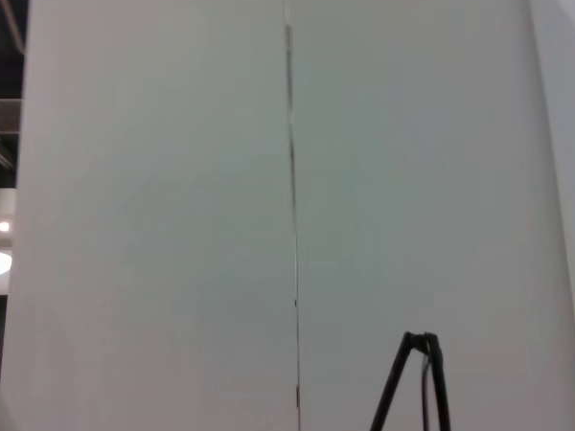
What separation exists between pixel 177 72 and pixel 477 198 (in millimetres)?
439

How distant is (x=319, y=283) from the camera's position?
2.515 ft

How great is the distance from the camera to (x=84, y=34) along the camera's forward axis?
2.578 feet

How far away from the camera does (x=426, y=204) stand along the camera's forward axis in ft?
2.57

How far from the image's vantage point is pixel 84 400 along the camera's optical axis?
2.431 ft

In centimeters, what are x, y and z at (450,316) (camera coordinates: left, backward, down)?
(-21.5, -76.8, 13.3)

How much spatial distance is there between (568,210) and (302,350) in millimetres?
399

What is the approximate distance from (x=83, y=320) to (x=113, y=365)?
0.07 metres

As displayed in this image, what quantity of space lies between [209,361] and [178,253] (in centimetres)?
14.6

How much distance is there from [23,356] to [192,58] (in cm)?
44.6

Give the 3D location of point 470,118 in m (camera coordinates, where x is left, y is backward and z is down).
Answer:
(-0.248, -0.793, -0.132)

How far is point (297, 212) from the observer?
0.78m

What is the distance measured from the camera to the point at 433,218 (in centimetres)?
78.1

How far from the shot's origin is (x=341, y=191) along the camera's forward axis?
780mm

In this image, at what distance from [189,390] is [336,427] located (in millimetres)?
195

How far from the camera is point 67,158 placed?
2.536 feet

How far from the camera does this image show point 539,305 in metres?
0.78

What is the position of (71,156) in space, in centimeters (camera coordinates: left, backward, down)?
(28.6, -77.3, -7.8)
